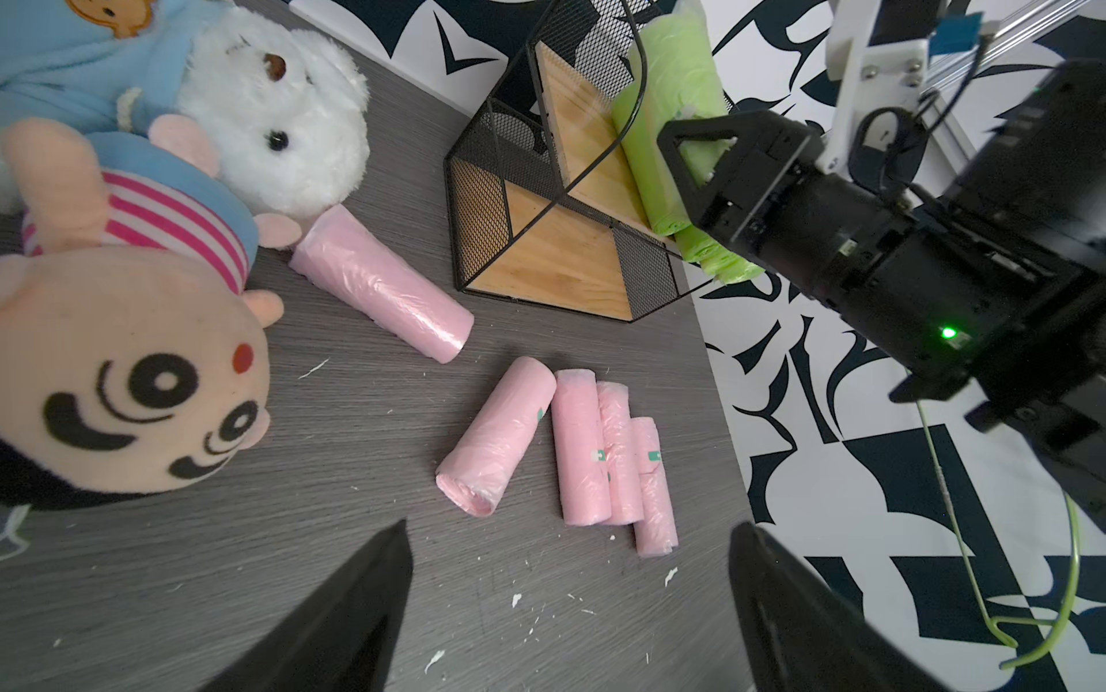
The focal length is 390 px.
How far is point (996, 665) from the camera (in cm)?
51.8
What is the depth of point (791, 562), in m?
0.081
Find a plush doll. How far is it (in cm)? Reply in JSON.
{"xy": [136, 354], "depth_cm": 15.0}
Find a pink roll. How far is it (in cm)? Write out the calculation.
Location: (347, 263)
Endpoints: (366, 314), (405, 262)
Size in the image = √((405 - 366)² + (314 - 262)²) = 65 px
Physical size ≈ 4.9 cm
Distance = focal length × physical size / size in the image = 390 × 4.9 / 65 = 29.4 cm
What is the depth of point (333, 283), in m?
0.282
